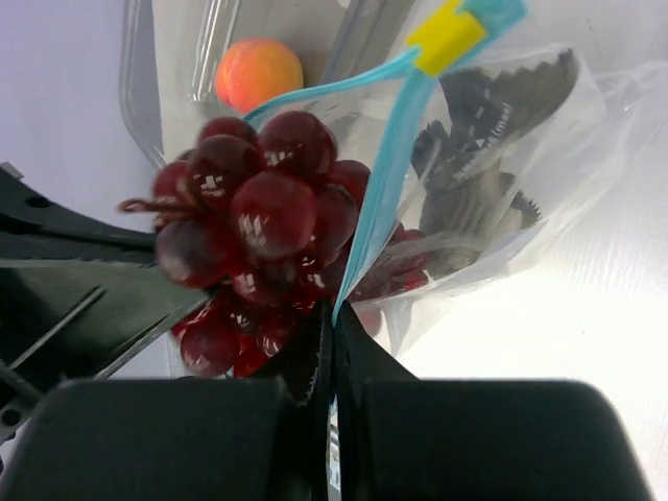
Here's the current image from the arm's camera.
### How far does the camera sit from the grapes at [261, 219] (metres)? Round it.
0.13 metres

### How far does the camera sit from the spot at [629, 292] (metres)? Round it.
0.25 metres

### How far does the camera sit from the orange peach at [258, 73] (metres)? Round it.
0.35 metres

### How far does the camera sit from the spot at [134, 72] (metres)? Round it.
0.61 metres

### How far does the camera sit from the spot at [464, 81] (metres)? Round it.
0.26 metres

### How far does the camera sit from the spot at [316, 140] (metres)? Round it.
0.14 metres

